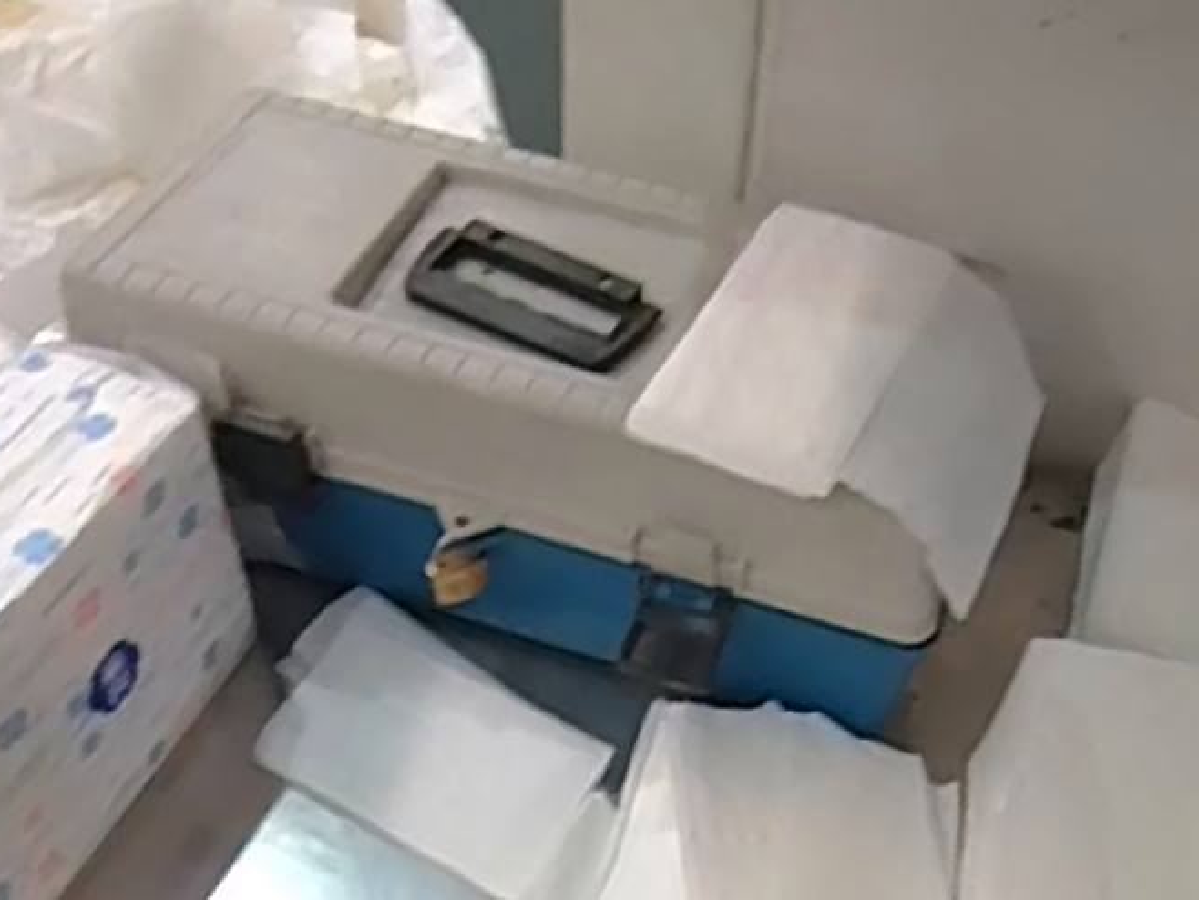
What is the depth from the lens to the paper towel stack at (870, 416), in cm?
58.9
